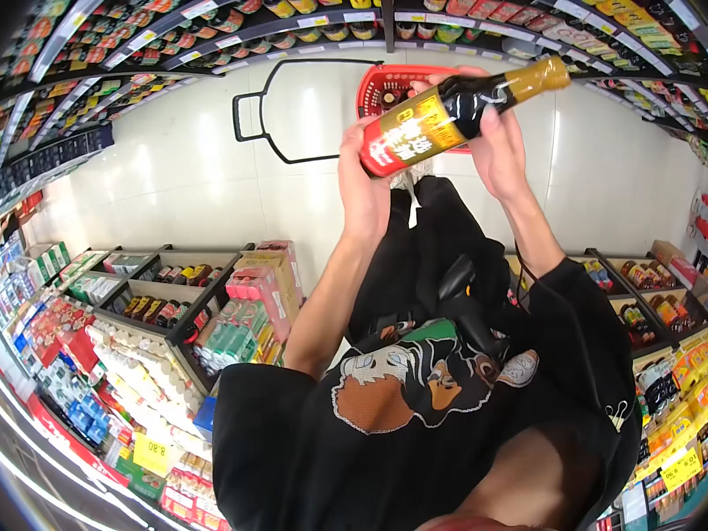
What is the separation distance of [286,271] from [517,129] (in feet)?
3.87

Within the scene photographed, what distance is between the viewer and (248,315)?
3.438ft

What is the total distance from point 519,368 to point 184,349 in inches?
44.47

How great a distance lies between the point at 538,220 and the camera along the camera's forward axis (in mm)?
266

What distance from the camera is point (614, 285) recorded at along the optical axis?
0.95m

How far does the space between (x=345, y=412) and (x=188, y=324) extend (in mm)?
1022

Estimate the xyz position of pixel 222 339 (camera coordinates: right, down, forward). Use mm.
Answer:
(-515, 294, 952)

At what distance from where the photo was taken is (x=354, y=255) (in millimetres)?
337

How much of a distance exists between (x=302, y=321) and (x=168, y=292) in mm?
1289

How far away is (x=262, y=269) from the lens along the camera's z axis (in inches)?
47.79

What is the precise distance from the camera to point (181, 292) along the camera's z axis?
1.25 metres

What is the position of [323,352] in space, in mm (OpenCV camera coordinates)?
(-47, 132, 398)

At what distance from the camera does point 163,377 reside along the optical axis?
0.80m

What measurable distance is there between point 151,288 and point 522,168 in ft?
5.62

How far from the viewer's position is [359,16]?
54.3cm

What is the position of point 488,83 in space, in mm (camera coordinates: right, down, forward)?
(127, -174, 193)

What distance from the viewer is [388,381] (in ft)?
0.80
